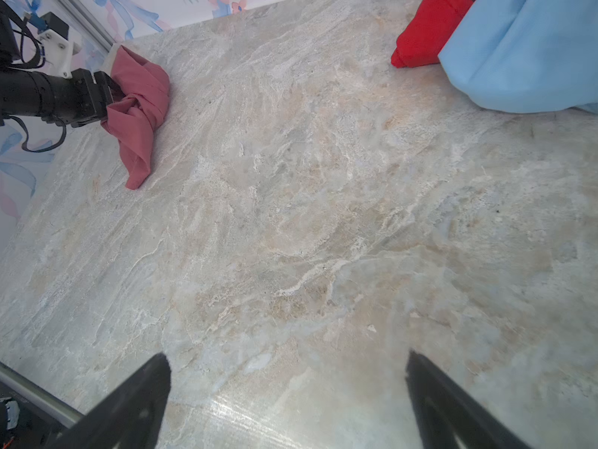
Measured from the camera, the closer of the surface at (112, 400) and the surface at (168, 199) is the surface at (112, 400).
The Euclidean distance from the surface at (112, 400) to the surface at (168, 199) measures 380 mm.
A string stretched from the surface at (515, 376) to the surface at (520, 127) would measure 233 mm.
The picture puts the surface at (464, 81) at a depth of 273 mm.
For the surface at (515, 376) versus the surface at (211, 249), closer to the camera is the surface at (515, 376).
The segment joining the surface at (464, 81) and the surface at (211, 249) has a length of 354 mm.
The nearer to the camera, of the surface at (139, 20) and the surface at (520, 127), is the surface at (520, 127).
